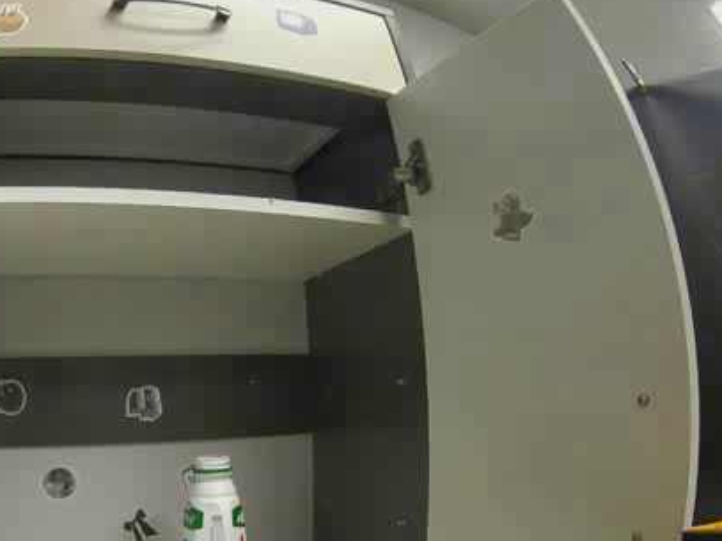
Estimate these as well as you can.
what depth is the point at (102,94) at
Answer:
21.6 in
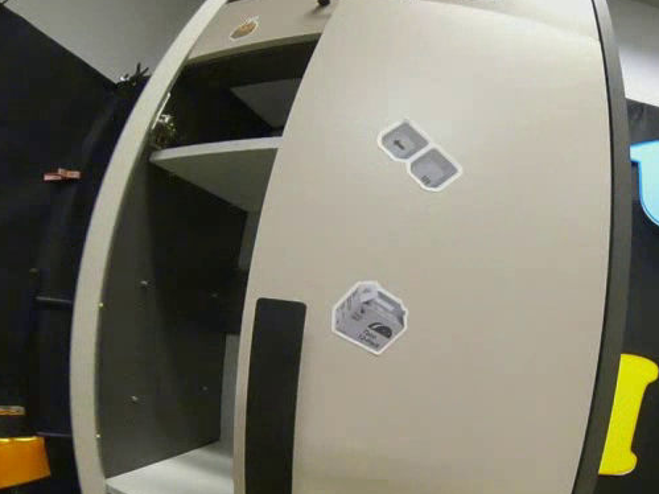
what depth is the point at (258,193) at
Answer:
23.3 in
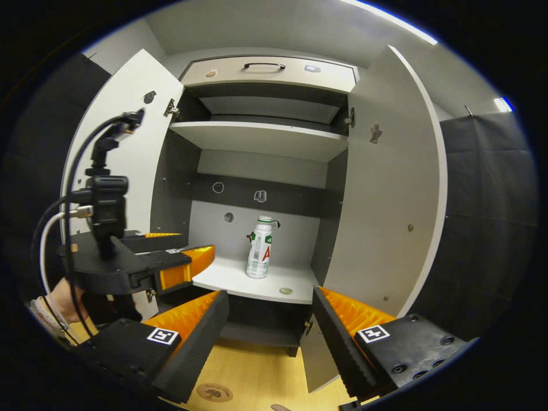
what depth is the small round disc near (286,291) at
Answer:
15.8 in
